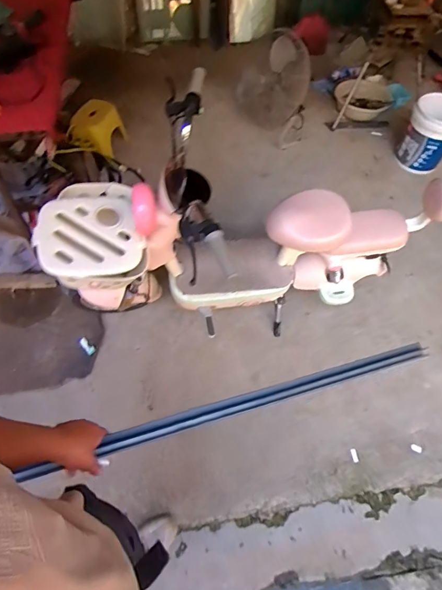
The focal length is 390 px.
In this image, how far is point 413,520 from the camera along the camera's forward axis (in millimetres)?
1482

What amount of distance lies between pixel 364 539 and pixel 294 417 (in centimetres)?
46.5

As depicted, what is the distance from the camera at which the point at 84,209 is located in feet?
3.990

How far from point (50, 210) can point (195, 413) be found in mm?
790

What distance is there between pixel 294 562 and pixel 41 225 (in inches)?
56.13

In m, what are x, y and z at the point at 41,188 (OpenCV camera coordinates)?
(-0.976, -0.581, 2.023)

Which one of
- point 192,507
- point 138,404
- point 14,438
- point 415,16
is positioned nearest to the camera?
point 14,438

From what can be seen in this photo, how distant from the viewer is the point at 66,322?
1743 mm

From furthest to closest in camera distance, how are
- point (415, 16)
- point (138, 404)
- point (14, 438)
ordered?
point (415, 16)
point (138, 404)
point (14, 438)

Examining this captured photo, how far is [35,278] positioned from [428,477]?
1895 mm

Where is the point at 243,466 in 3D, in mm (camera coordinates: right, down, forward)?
(80, 630, 1472)

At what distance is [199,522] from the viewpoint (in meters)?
1.416

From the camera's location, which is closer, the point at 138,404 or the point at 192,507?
the point at 192,507

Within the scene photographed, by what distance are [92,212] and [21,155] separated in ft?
4.536

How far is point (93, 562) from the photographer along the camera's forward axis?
15.81 inches

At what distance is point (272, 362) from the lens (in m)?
1.753

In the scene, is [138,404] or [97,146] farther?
[97,146]

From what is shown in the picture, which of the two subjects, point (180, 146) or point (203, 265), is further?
point (203, 265)

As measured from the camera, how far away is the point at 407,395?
1.658 meters

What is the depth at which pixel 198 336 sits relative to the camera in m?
1.749

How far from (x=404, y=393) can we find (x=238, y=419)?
2.300 feet

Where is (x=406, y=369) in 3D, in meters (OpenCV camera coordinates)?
(0.797, 0.318, 1.725)

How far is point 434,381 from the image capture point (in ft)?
5.669
